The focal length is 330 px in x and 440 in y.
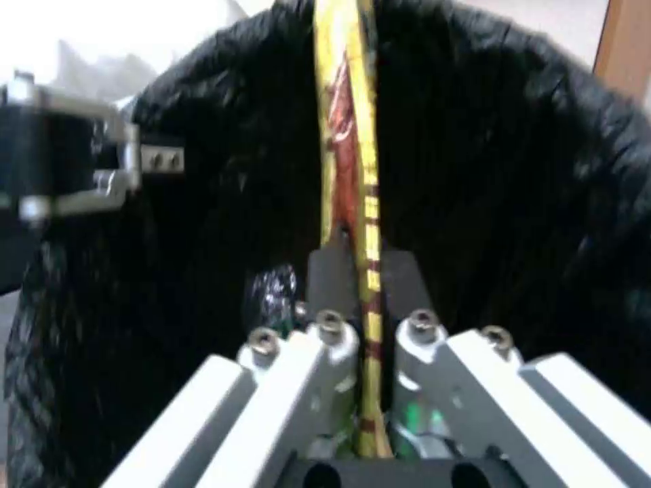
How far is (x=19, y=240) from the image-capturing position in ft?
1.42

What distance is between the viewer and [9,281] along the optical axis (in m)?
0.44

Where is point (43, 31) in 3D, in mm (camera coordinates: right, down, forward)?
(-319, -183, 370)

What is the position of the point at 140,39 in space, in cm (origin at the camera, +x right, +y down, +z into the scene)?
(-24.4, -20.5, 43.1)

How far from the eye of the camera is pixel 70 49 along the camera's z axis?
387mm

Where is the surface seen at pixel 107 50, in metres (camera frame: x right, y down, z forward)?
(-0.275, -0.186, 0.411)

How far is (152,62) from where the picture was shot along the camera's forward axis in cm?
44.6

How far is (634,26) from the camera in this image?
1.557ft

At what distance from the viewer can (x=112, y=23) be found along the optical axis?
409mm

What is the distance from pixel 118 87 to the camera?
16.90 inches

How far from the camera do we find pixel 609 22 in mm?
411

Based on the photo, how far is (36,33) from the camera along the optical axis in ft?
1.21
